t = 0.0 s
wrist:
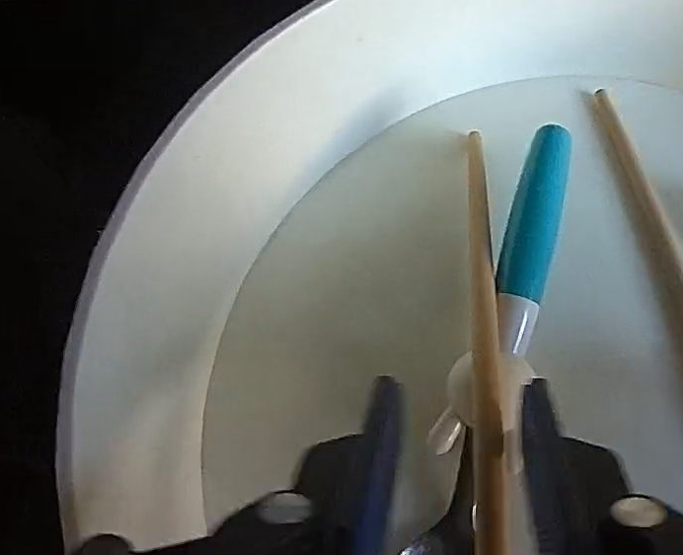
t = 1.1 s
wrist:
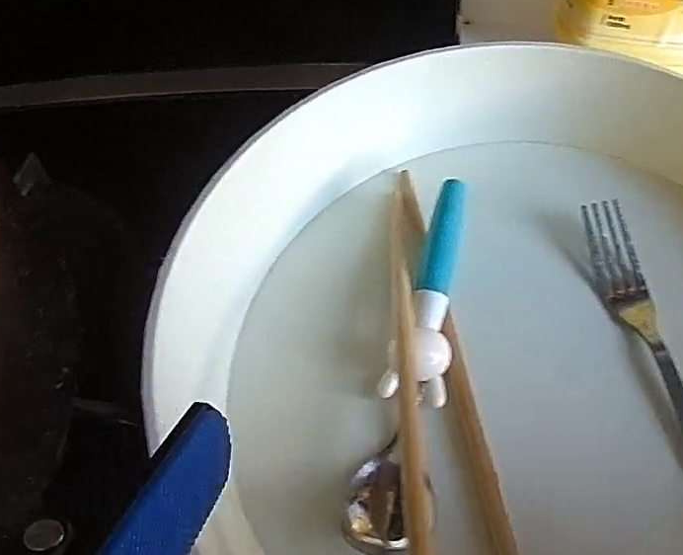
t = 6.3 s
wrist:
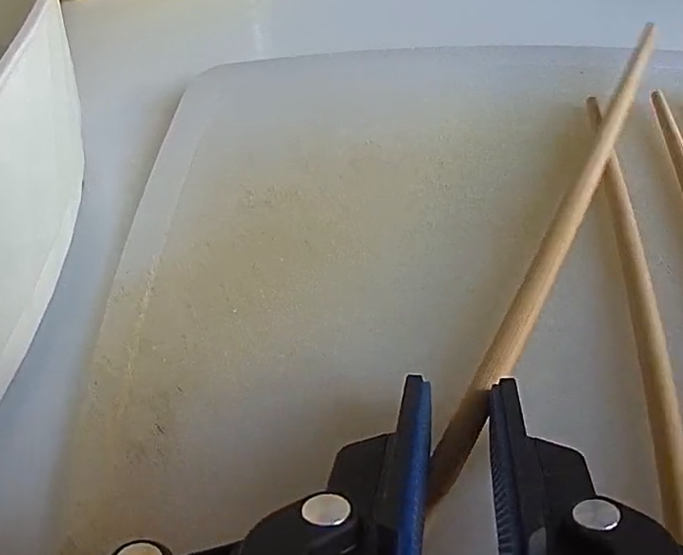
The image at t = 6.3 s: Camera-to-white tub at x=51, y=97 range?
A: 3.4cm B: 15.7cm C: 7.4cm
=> B
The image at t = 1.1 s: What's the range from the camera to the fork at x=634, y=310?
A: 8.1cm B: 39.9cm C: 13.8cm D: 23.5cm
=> D
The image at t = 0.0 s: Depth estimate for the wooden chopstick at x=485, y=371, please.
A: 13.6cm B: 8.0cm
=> A
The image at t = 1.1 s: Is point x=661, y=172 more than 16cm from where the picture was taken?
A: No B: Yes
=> B
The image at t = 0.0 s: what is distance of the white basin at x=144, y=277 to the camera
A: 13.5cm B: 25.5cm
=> A
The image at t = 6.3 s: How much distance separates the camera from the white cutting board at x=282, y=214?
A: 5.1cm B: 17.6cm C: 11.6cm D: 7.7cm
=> B
